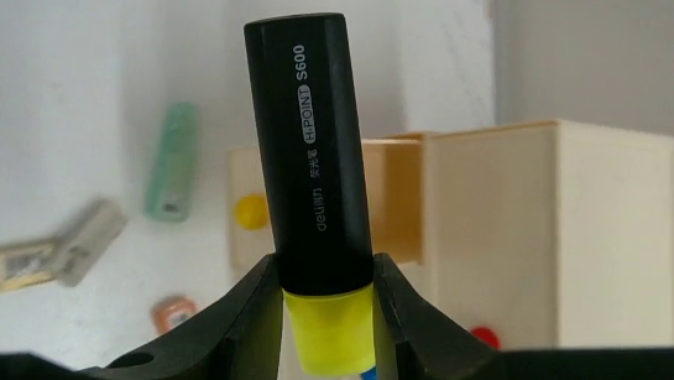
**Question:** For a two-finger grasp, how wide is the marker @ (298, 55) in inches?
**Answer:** ~1.0 in

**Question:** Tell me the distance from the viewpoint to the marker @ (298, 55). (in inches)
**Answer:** ~4.4 in

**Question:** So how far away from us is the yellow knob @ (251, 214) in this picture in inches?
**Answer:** ~10.0 in

